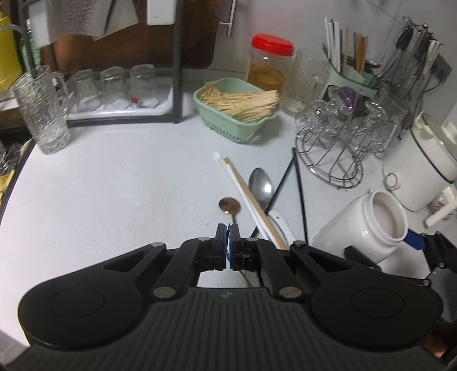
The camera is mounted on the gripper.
From this photo, how wide is the oval steel spoon at (x=261, y=185)? Round it. Spell it out. Answer: three centimetres
From the camera, how far is the white counter at (x=114, y=199)? Round it. Spell it out. Answer: twenty-eight centimetres
As seen in the photo, which lies farther from the camera: the white jar at (x=368, y=225) or the copper spoon at (x=230, y=205)? Answer: the copper spoon
For the log: distance between the white counter at (x=114, y=199) and the white jar at (x=368, y=225)? Round it. Spell it out. Answer: thirty-three centimetres
Looking at this photo, what's the depth of the oval steel spoon at (x=261, y=185)? Round it. Spell it out. Answer: thirty-one centimetres
